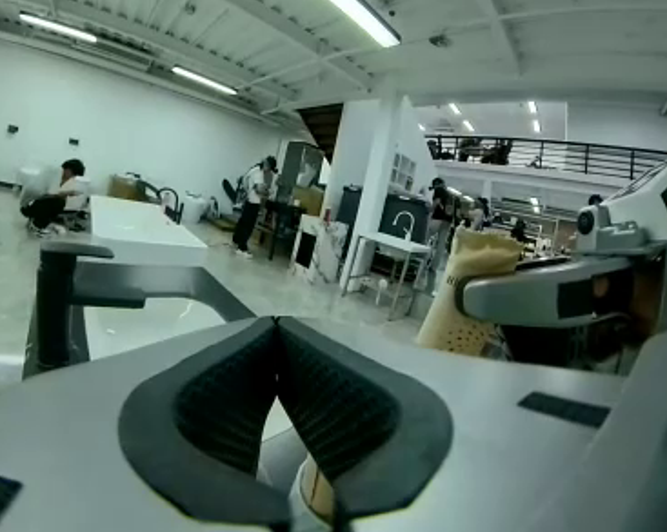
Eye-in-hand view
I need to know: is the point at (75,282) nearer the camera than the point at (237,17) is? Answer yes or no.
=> Yes.
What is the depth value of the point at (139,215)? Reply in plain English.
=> The camera sees the point at (139,215) at a depth of 6.8 ft.
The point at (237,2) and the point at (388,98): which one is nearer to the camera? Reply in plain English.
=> Looking at the point at (237,2) and the point at (388,98), the camera sits closer to the point at (237,2).
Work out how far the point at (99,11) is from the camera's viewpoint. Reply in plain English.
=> The range from the camera to the point at (99,11) is 5.8 ft.
